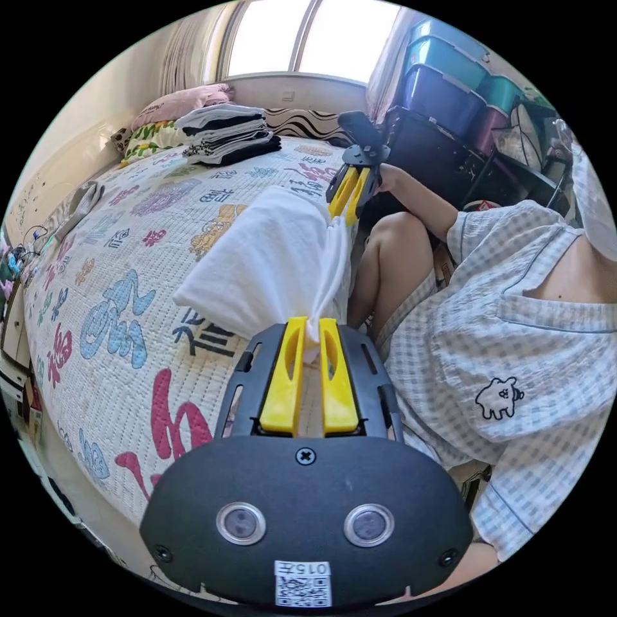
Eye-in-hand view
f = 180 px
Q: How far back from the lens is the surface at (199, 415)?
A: 13.6 centimetres
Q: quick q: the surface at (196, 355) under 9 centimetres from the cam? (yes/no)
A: no
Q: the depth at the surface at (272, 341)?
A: 9.9 centimetres
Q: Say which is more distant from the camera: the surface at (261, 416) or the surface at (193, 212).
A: the surface at (193, 212)
